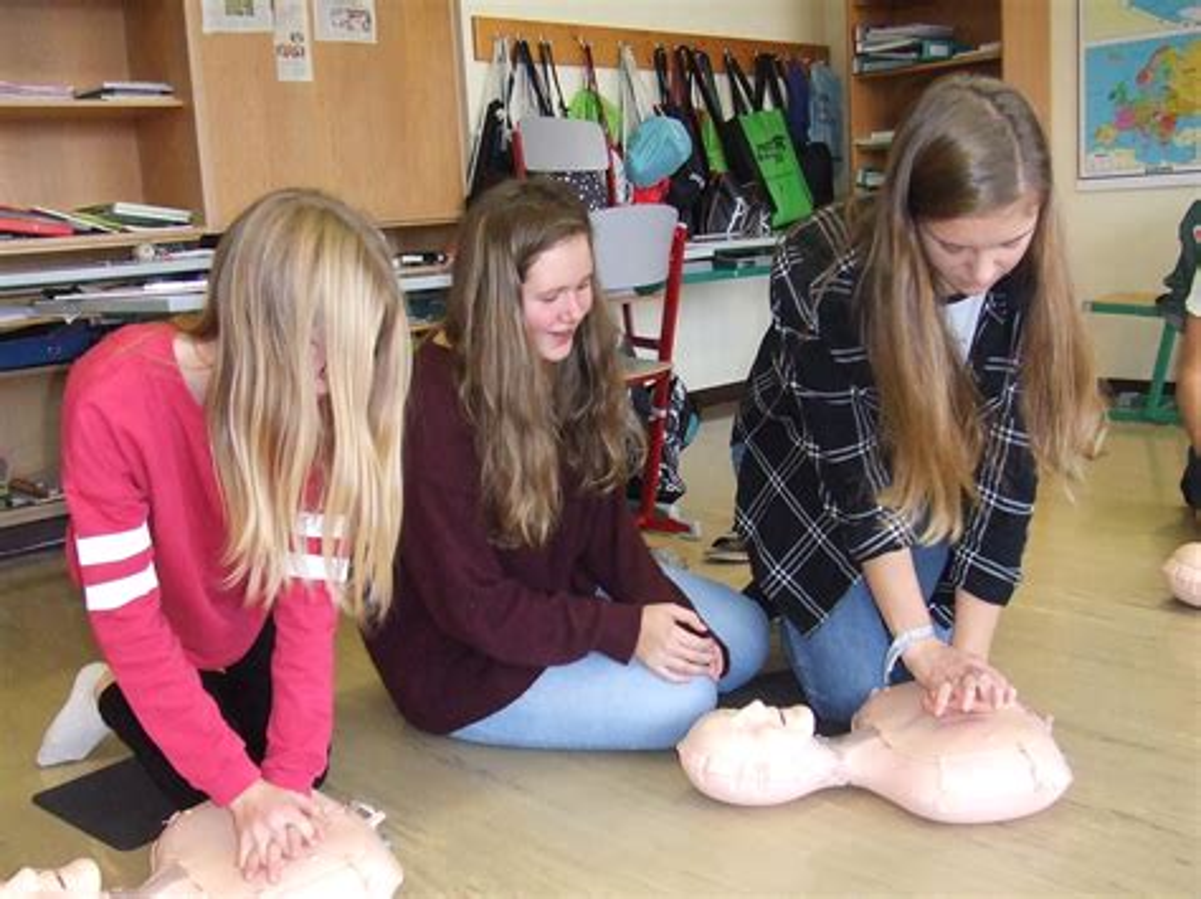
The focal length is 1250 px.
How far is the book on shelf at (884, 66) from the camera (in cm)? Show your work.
Endpoints: (851, 64), (917, 64)
Physical size ≈ 22.8 cm
Apparent size = 917 − 851 = 66 px
Depth = focal length × physical size / apparent size = 1250 × 22.8 / 66 = 431.8 cm
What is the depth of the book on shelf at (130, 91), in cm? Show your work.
Endpoints: (76, 92), (174, 89)
Physical size ≈ 22.3 cm
Apparent size = √((174 − 76)² + (92 − 89)²) = 98 px
Depth = focal length × physical size / apparent size = 1250 × 22.3 / 98 = 284.4 cm
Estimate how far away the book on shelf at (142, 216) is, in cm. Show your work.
Endpoints: (79, 212), (193, 212)
Physical size ≈ 26.0 cm
Apparent size = 193 − 79 = 114 px
Depth = focal length × physical size / apparent size = 1250 × 26.0 / 114 = 285.1 cm
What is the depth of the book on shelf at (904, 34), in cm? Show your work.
Endpoints: (855, 37), (953, 31)
Physical size ≈ 33.6 cm
Apparent size = √((953 − 855)² + (37 − 31)²) = 98 px
Depth = focal length × physical size / apparent size = 1250 × 33.6 / 98 = 428.6 cm
